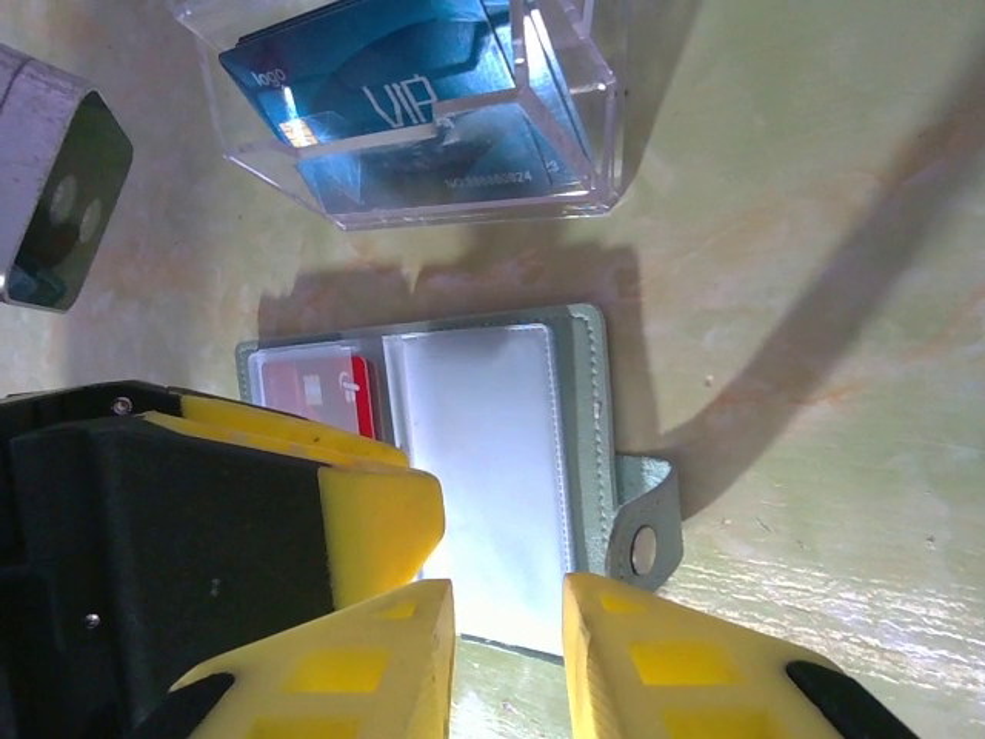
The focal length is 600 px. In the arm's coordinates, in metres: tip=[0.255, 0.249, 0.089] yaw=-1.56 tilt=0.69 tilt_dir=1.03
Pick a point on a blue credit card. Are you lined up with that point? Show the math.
Blue credit card: pixel (354, 68)
Spot straight below the gripper: (652, 502)
Gap right in the image ≈ -0.064 m
Gap up in the image ≈ 0.106 m
Image right, in the arm's axes = (cos(yaw), sin(yaw)) = (cos(-1.56), sin(-1.56)) = (0.011, -1.000)
Image up, in the arm's axes = (-sin(yaw), cos(yaw)) = (1.000, 0.011)
Move = gap right × image right + gap up × image up = -0.064 × (0.011, -1.000) + 0.106 × (1.000, 0.011) = (0.105, 0.065) m
Target = tip + move = (0.255, 0.249) + (0.105, 0.065) = (0.360, 0.314) m
Distance to move = √(0.105² + 0.065²) = 0.123 m
Lined up (within 0.02 m)? 0.123 ≥ 0.02, so no
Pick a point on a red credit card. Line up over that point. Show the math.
Red credit card: pixel (319, 388)
Spot straight below the gripper: (652, 502)
Gap right in the image ≈ -0.124 m
Gap up in the image ≈ 0.020 m
Image right, in the arm's axes = (cos(yaw), sin(yaw)) = (cos(-1.56), sin(-1.56)) = (0.011, -1.000)
Image up, in the arm's axes = (-sin(yaw), cos(yaw)) = (1.000, 0.011)
Move = gap right × image right + gap up × image up = -0.124 × (0.011, -1.000) + 0.020 × (1.000, 0.011) = (0.019, 0.124) m
Target = tip + move = (0.255, 0.249) + (0.019, 0.124) = (0.274, 0.373) m
Distance to move = √(0.019² + 0.124²) = 0.125 m
Lined up already (within 0.02 m)? 0.125 ≥ 0.02, so no
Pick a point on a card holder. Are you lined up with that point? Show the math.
Card holder: pixel (494, 401)
Spot straight below the gripper: (652, 502)
Gap right in the image ≈ -0.050 m
Gap up in the image ≈ 0.021 m
Image right, in the arm's axes = (cos(yaw), sin(yaw)) = (cos(-1.56), sin(-1.56)) = (0.011, -1.000)
Image up, in the arm's axes = (-sin(yaw), cos(yaw)) = (1.000, 0.011)
Move = gap right × image right + gap up × image up = -0.050 × (0.011, -1.000) + 0.021 × (1.000, 0.011) = (0.020, 0.050) m
Target = tip + move = (0.255, 0.249) + (0.020, 0.050) = (0.275, 0.299) m
Distance to move = √(0.020² + 0.050²) = 0.054 m
Lined up (within 0.02 m)? 0.054 ≥ 0.02, so no
